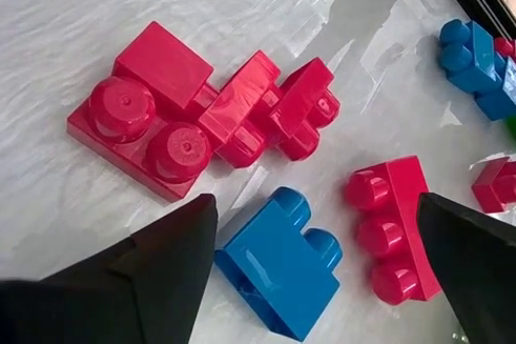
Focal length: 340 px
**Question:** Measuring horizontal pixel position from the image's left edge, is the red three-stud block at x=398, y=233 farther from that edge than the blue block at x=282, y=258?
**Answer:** yes

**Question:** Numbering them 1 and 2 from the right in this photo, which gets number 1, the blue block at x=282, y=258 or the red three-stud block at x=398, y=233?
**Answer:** the red three-stud block

